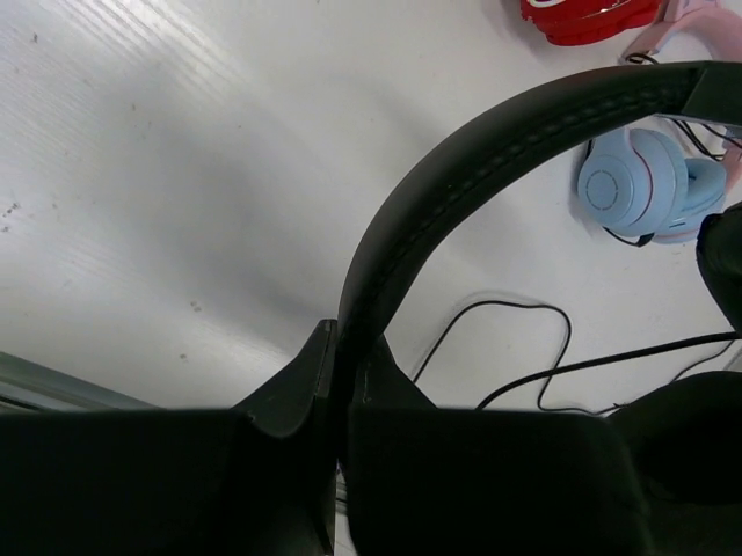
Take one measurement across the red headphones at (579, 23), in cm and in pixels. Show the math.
True size ~ 7.5 cm
Edges: (535, 23), (649, 23)
Size in pixels = 649 - 535 = 114 px
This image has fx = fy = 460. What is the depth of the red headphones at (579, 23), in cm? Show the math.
Distance = focal length * true size / size in pixels = 460 * 7.5 / 114 = 30.3 cm
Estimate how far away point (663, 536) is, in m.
0.14
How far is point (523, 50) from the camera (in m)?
0.34
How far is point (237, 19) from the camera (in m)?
0.26
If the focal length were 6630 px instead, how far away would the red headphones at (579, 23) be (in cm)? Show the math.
Distance = focal length * true size / size in pixels = 6630 * 7.5 / 114 = 436.2 cm
